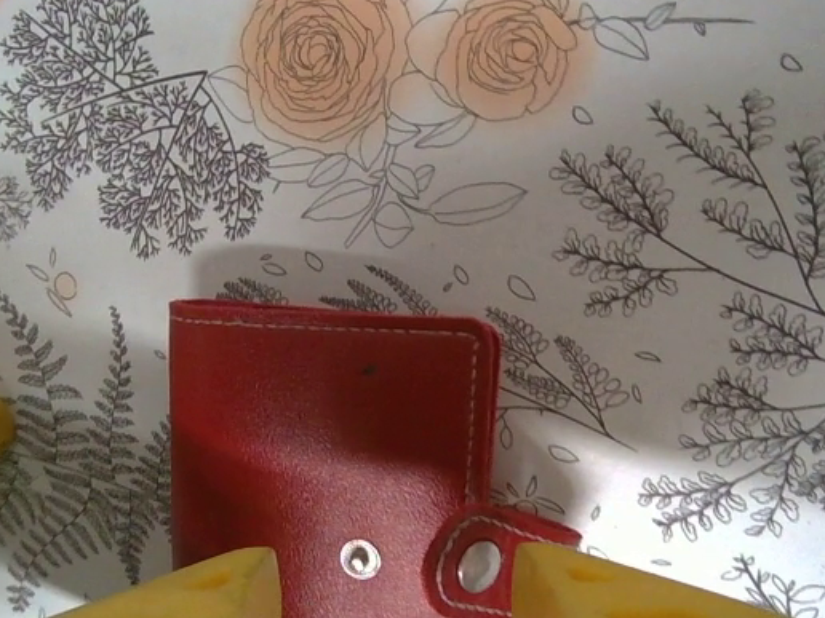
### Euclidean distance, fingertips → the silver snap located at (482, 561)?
3.6 cm

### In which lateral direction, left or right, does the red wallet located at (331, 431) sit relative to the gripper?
Left

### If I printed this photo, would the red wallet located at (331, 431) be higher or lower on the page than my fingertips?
Higher

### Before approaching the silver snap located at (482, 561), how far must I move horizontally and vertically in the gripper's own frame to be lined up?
Right 1.8 cm, then down 2.1 cm

